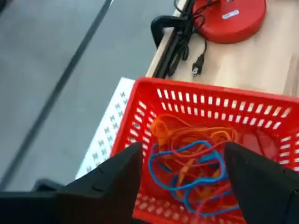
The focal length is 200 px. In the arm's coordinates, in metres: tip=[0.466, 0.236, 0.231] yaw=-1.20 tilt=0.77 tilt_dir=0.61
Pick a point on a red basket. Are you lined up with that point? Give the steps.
Red basket: pixel (262, 144)
Where the gripper would land if it went straight down: (197, 169)
Error right in the picture ≈ 0.062 m
Error up in the picture ≈ 0.023 m
Picture right, in the arm's axes = (cos(yaw), sin(yaw)) = (cos(-1.20), sin(-1.20)) = (0.362, -0.932)
Picture up, in the arm's axes = (-sin(yaw), cos(yaw)) = (0.932, 0.362)
Move = error right × picture right + error up × picture up = 0.062 × (0.362, -0.932) + 0.023 × (0.932, 0.362) = (0.044, -0.049) m
New position = tip + move = (0.466, 0.236) + (0.044, -0.049) = (0.510, 0.187) m
Distance to move = √(0.044² + (-0.049)²) = 0.066 m
Lined up (within 0.02 m)? 0.066 ≥ 0.02, so no
